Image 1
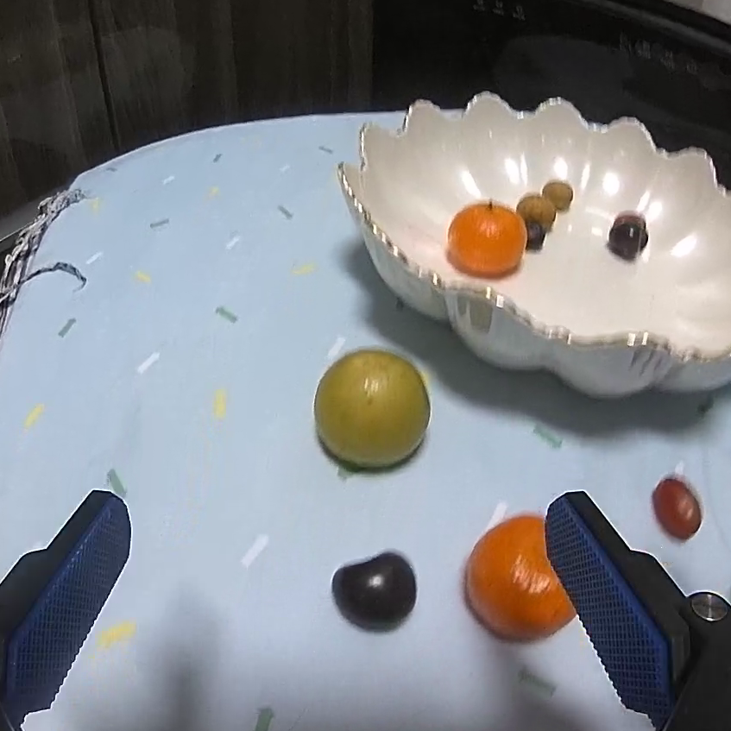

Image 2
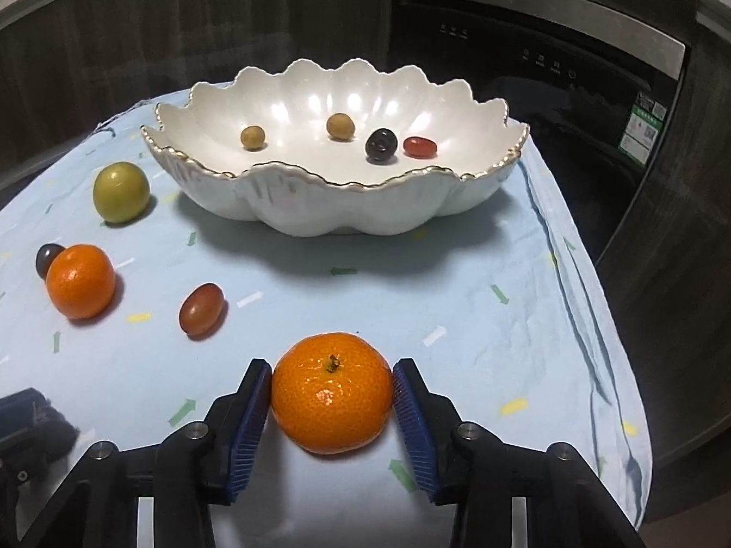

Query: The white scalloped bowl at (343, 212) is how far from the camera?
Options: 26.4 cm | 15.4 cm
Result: 15.4 cm
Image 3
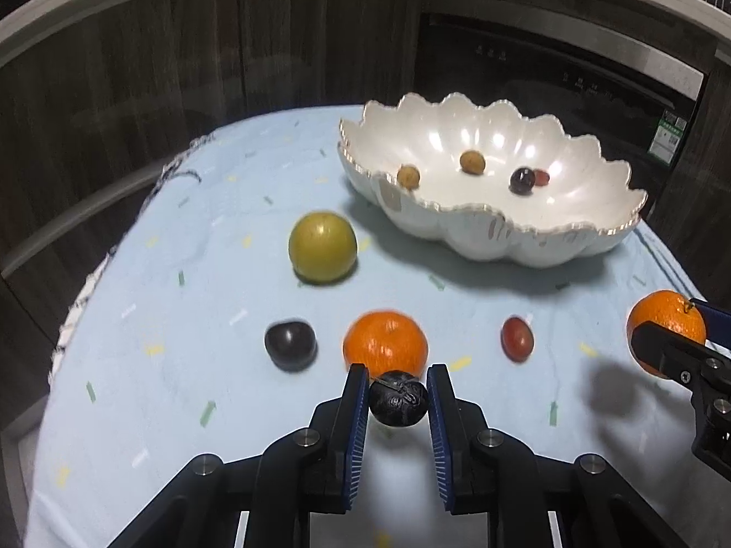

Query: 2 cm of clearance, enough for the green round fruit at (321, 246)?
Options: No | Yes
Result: No
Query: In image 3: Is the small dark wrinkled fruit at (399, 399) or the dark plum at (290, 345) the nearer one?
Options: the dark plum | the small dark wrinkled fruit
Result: the small dark wrinkled fruit
